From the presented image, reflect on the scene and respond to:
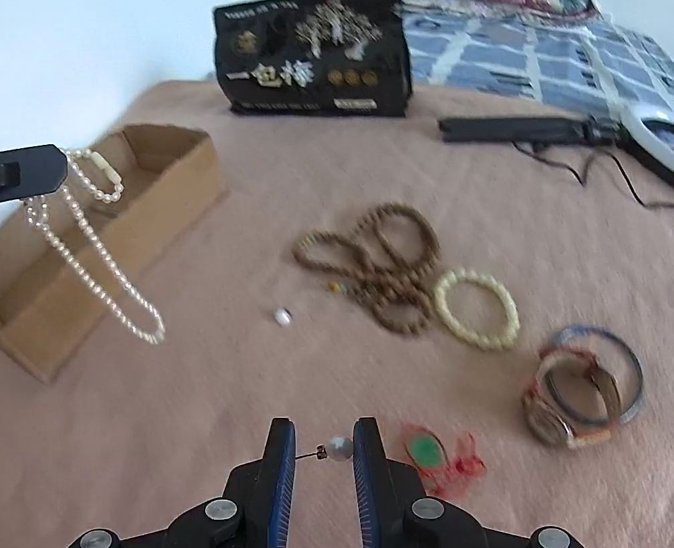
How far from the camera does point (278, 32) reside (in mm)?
425

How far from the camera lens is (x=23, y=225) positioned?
1.123 feet

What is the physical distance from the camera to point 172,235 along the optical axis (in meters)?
0.341

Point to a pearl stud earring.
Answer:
(337,450)

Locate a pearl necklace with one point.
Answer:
(97, 254)

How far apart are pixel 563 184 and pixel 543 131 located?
0.080 metres

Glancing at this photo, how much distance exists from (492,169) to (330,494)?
0.315m

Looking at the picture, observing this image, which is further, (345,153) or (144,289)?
(345,153)

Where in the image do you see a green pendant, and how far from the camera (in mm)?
[428, 449], 199 mm

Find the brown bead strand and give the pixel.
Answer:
(385, 267)

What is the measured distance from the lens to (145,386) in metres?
0.247

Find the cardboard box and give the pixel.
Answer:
[17,308]

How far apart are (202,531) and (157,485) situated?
0.176m

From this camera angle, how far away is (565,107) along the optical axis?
0.479 metres

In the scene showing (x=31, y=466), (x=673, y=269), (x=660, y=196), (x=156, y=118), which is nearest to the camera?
(x=31, y=466)

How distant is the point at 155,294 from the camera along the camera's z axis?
30.4cm

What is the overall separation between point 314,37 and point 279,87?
7.5cm

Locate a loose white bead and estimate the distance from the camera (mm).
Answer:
(282, 316), 267 mm

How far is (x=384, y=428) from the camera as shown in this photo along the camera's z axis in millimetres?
211

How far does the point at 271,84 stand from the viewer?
461 mm

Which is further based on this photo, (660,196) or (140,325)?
(660,196)

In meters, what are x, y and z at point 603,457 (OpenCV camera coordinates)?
(0.150, 0.096, 0.178)

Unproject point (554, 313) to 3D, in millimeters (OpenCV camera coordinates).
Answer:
(145, 23, 248)
